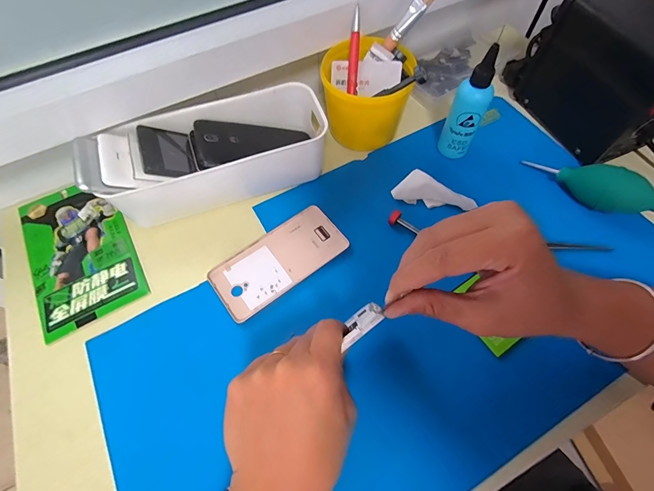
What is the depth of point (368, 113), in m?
0.378
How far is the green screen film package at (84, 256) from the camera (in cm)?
39.1
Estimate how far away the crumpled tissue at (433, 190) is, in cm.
40.3
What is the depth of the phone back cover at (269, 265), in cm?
37.7
